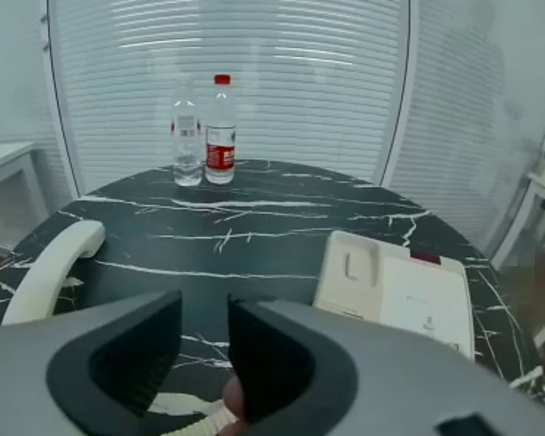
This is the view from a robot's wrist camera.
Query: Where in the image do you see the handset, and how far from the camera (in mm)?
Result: (53, 268), 155 millimeters
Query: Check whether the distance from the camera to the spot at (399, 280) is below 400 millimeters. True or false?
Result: true
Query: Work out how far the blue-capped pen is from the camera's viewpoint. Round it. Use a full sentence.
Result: There isn't a blue-capped pen in this view.
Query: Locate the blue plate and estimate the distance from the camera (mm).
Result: I can't tell, because I don't see any blue plate.
